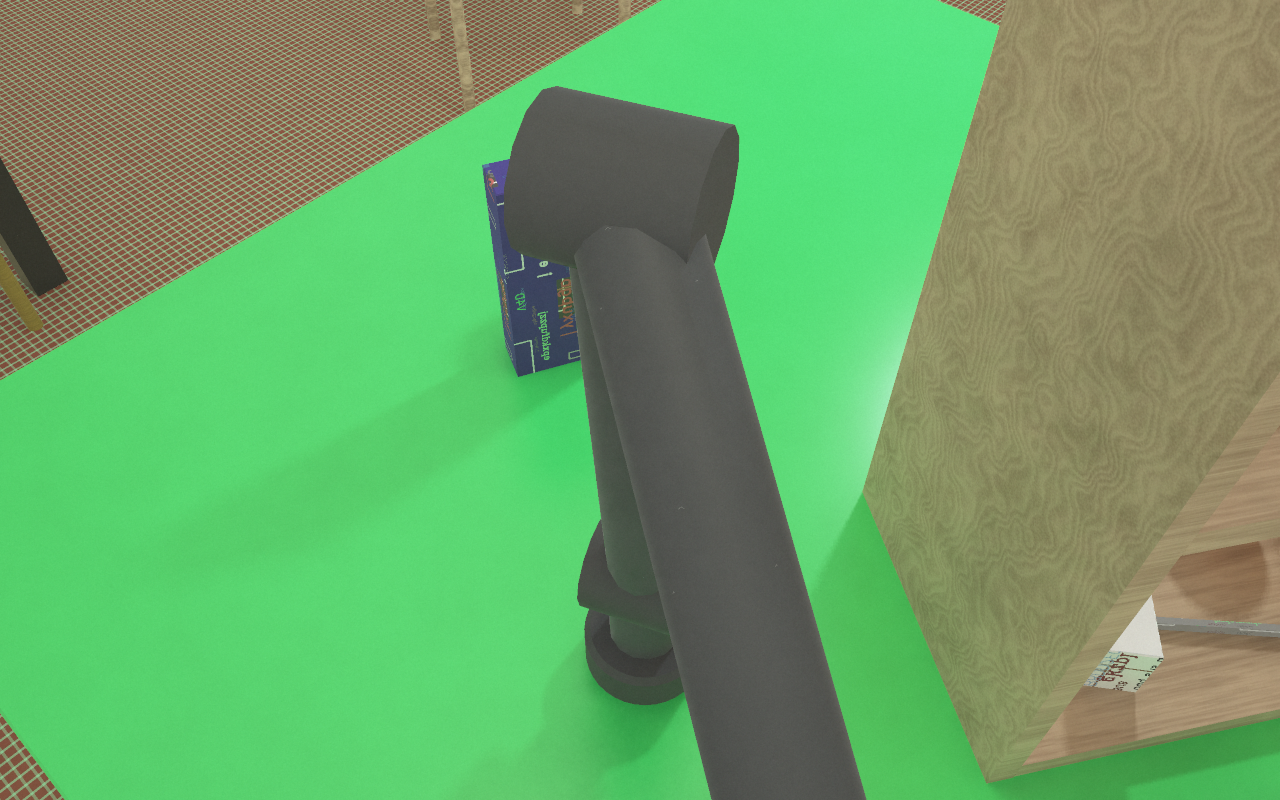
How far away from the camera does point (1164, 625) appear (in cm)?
67.8

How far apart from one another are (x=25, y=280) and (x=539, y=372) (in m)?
1.66

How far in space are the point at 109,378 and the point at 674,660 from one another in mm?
517

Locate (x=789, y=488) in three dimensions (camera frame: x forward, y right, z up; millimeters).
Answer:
(776, 111, -65)

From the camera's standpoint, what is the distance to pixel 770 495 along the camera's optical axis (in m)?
0.32

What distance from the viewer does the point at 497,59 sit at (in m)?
2.62

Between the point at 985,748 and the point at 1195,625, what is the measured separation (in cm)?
17.1

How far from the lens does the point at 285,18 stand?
2.74m

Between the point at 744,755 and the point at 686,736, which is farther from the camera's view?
the point at 686,736

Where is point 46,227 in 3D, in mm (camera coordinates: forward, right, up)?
(2201, -1244, 362)

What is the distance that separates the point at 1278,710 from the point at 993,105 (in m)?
0.43

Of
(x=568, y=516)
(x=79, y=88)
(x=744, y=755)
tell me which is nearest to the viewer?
(x=744, y=755)

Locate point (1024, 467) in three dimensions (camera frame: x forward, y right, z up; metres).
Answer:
(0.530, 0.194, -0.034)

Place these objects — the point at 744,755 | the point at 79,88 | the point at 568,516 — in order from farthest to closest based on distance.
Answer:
the point at 79,88 > the point at 568,516 > the point at 744,755

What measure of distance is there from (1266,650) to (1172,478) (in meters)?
0.35

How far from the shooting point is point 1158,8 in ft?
1.25

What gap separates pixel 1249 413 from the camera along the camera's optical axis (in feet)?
1.20

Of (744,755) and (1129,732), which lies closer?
(744,755)

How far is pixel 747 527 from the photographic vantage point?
0.31 metres

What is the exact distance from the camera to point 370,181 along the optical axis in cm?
100.4

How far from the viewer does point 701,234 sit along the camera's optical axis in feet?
1.13

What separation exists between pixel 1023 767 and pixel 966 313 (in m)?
0.28

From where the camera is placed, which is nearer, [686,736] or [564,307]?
[686,736]
